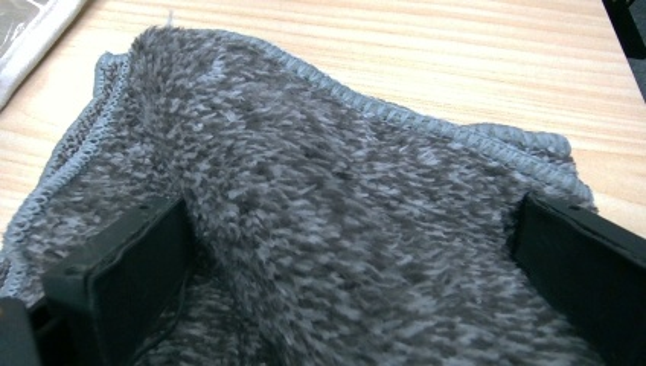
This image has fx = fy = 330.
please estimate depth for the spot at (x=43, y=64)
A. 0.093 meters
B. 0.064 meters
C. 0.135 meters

C

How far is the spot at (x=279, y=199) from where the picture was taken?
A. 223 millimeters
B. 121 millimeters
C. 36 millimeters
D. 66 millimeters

D

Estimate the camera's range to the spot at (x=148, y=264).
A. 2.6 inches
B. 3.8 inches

A

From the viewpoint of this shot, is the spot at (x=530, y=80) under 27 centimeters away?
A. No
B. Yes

B

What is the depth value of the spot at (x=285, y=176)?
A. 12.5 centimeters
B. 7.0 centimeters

B

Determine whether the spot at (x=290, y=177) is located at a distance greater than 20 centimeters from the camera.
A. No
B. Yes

A

